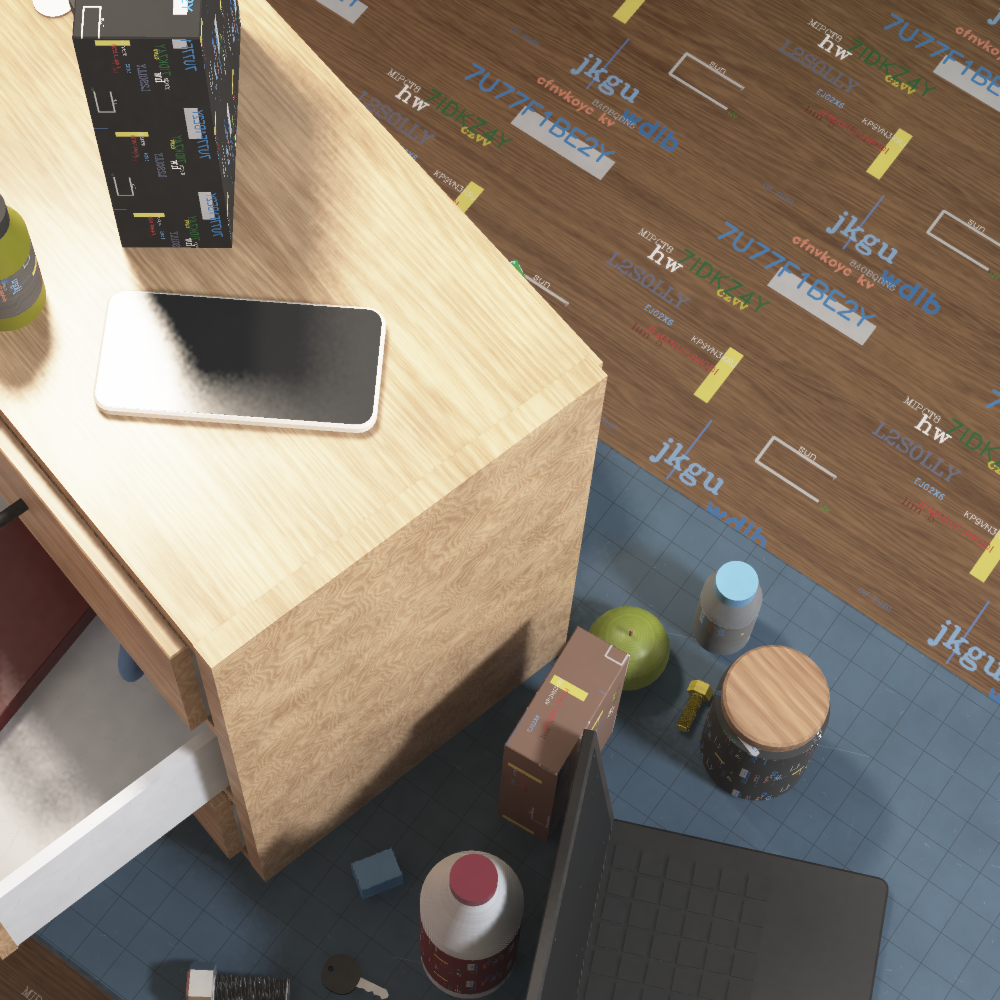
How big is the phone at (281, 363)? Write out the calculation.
Actual size ≈ 15.6 cm
Edge pixels: (100, 350), (381, 371)
Size in pixels = sqrt((381 - 100)^2 + (371 - 350)^2) = 282 px
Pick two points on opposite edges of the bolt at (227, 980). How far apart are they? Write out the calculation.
Actual size ≈ 6.9 cm
Edge pixels: (187, 980), (289, 980)
Size in pixels = 289 - 187 = 102 px
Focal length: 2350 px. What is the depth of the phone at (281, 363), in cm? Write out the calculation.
Depth = focal length * actual size / size in pixels = 2350 * 15.6 / 282 = 130.0 cm
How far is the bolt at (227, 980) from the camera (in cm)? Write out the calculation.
Depth = focal length * actual size / size in pixels = 2350 * 6.9 / 102 = 159.0 cm
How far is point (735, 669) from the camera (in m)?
1.593
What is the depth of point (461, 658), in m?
1.554
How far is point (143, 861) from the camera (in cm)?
165.4
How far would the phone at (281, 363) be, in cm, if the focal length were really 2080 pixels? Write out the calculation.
Depth = focal length * actual size / size in pixels = 2080 * 15.6 / 282 = 115.1 cm
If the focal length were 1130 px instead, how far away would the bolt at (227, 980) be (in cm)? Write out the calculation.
Depth = focal length * actual size / size in pixels = 1130 * 6.9 / 102 = 76.4 cm
